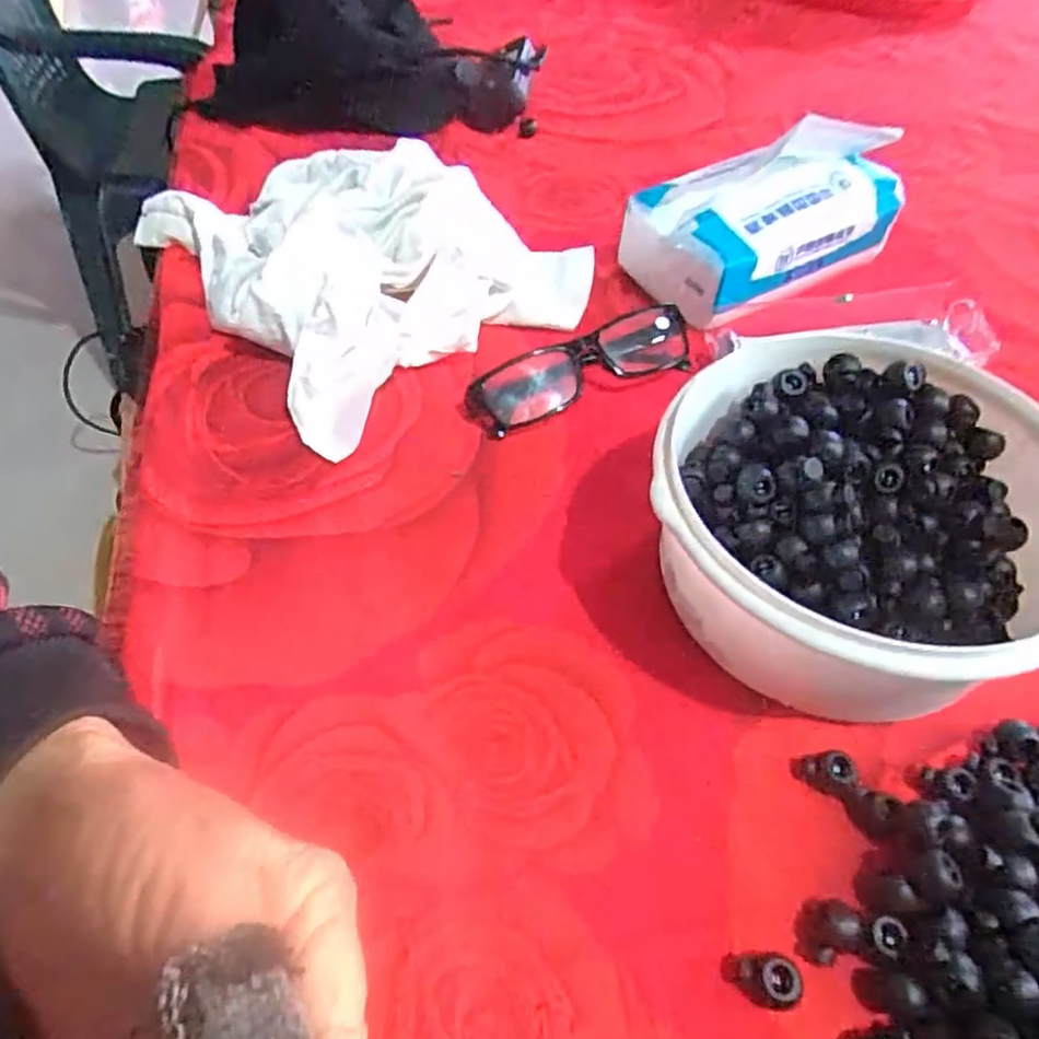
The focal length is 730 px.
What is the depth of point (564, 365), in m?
0.395
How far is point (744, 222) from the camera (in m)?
0.418
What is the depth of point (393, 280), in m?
0.432
